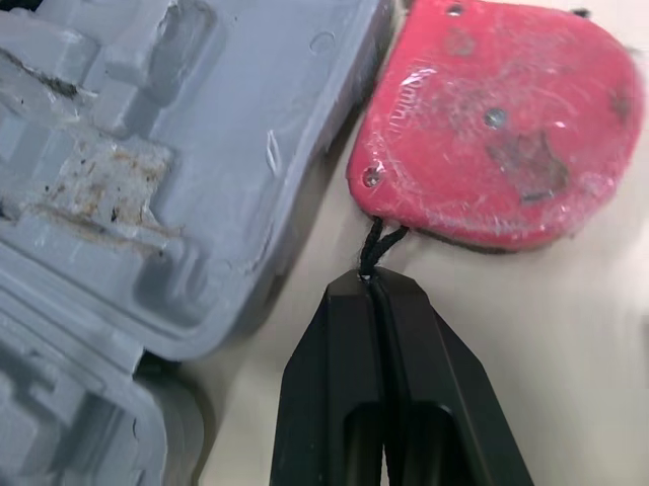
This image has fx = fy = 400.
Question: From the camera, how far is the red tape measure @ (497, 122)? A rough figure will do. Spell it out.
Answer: nine centimetres

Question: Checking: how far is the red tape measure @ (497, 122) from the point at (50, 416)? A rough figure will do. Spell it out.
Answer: thirteen centimetres

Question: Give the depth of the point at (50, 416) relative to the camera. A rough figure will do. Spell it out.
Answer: ten centimetres

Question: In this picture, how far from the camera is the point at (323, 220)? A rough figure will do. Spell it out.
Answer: eleven centimetres

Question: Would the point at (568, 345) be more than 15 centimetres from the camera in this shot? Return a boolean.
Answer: false

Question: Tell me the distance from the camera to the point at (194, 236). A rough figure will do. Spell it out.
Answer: eleven centimetres

